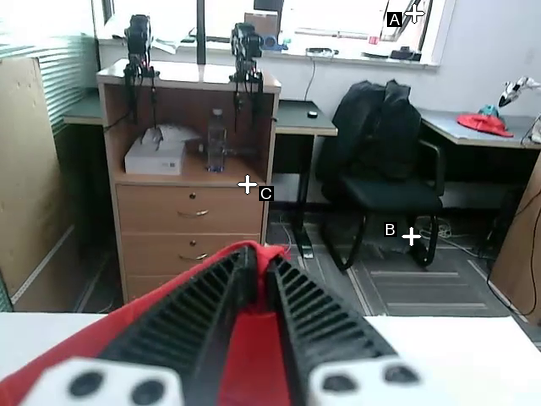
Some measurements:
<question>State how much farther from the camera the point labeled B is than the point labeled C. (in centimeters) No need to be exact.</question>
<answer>~78 centimetres.</answer>
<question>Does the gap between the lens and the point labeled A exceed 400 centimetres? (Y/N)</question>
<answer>N.</answer>
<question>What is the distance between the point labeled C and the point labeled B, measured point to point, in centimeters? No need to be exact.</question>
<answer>~121 centimetres.</answer>
